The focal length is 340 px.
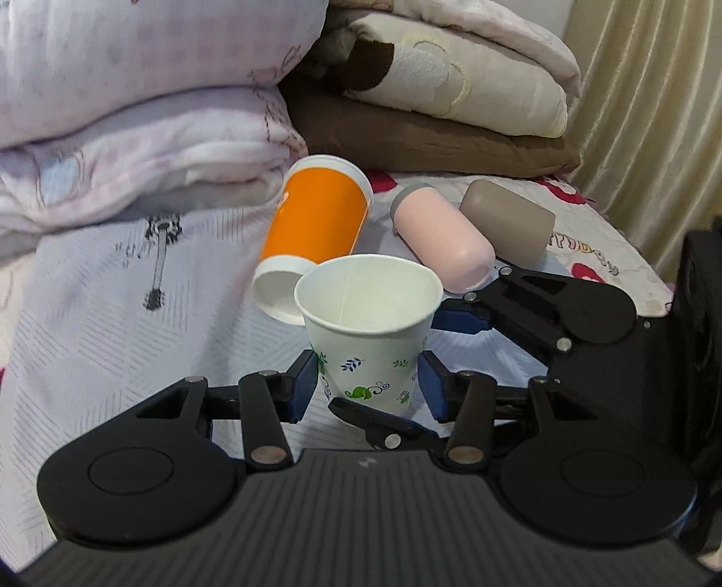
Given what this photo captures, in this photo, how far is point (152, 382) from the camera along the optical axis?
18.7cm

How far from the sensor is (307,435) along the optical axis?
0.625 feet

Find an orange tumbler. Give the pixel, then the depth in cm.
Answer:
(315, 230), 24.5 cm

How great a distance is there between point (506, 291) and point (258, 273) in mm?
161

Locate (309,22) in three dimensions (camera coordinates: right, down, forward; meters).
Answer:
(-0.056, -0.257, 0.262)

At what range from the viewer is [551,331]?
14.1cm

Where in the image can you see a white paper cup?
(368, 334)

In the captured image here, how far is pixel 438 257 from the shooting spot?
0.301 m

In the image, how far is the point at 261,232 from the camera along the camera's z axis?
1.056ft

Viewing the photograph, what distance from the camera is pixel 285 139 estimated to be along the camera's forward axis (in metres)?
0.326

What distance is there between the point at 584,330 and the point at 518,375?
0.143 m

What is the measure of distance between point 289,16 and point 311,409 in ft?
1.107

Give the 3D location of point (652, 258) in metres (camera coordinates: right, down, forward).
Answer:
(0.861, -0.060, 0.733)

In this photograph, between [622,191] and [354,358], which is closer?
[354,358]

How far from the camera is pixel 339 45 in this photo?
0.398 meters

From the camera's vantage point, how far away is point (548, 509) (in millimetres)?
41

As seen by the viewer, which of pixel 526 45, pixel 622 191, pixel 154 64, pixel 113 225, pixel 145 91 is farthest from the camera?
pixel 622 191

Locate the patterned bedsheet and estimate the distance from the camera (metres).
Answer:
(104, 289), 0.229 metres

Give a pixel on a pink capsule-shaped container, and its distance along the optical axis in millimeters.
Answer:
[445,237], 302 millimeters

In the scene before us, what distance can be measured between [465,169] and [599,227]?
1.172 ft

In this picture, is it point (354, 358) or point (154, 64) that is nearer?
point (354, 358)
